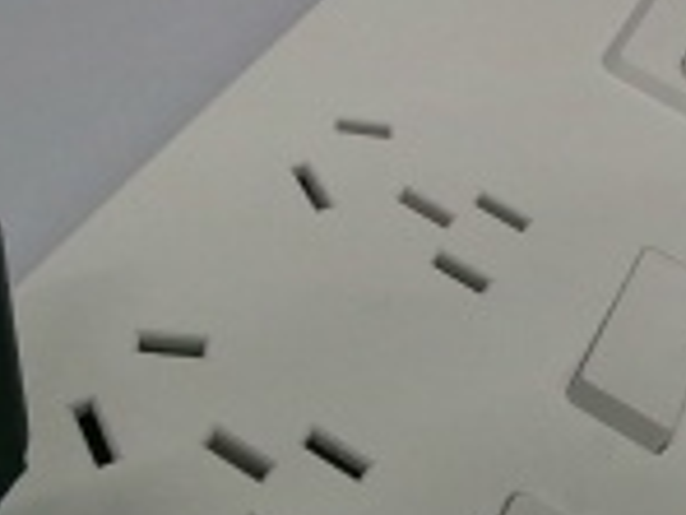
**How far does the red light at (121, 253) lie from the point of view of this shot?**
no red light in this image

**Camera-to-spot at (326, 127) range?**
around 14.5 cm

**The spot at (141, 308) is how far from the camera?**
around 12.5 cm

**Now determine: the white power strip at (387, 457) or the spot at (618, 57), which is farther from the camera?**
the spot at (618, 57)

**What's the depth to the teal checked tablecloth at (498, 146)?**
teal checked tablecloth not visible

